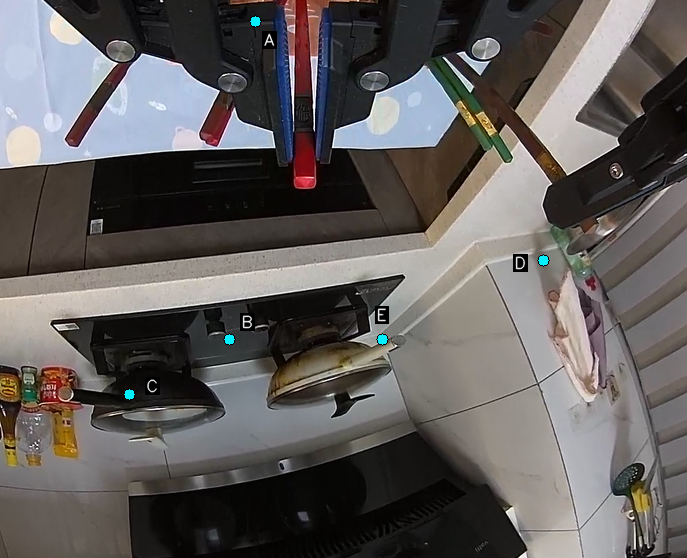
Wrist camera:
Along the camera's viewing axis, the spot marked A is 5.9 cm out.
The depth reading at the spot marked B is 83.1 cm.
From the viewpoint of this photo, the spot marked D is 88.0 cm away.
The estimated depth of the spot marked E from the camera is 126.2 cm.
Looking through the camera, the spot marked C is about 60.3 cm away.
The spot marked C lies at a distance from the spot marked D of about 104.5 cm.
